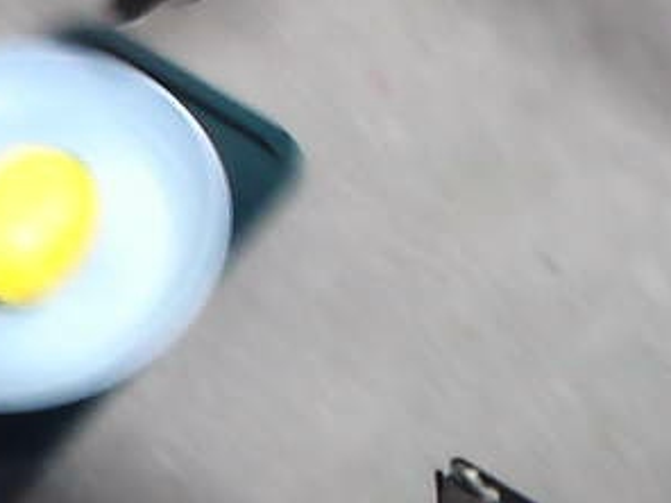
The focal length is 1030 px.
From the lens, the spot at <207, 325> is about nineteen inches away.
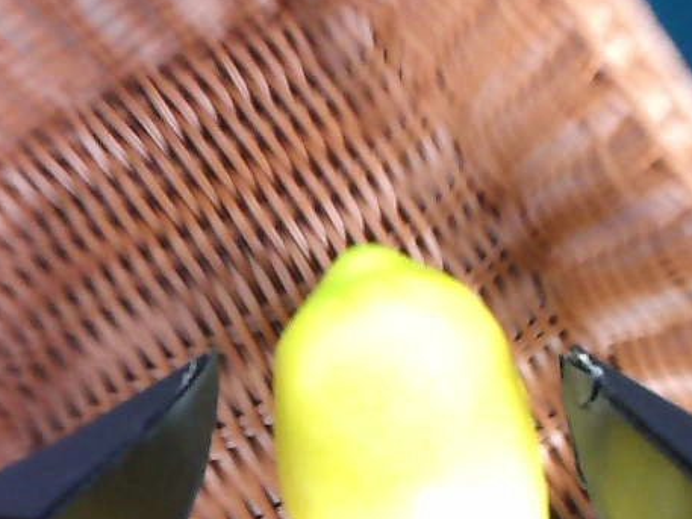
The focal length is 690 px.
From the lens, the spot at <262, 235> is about eight inches away.
